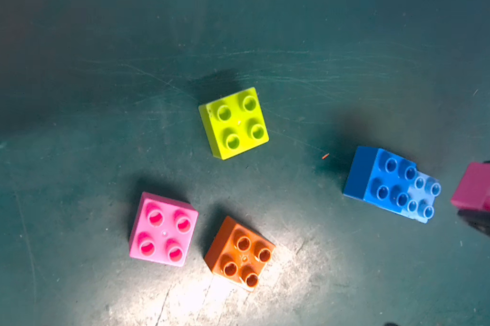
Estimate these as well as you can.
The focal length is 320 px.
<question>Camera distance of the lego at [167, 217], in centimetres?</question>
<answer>17.8 cm.</answer>
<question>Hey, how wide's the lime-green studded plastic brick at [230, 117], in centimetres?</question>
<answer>3.4 cm.</answer>
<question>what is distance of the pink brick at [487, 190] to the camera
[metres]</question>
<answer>0.204 m.</answer>
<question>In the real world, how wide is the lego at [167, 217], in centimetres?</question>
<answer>3.3 cm.</answer>
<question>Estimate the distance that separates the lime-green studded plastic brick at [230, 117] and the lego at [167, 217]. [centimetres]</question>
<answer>6.3 cm.</answer>
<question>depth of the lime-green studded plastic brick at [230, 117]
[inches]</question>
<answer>7.0 in.</answer>
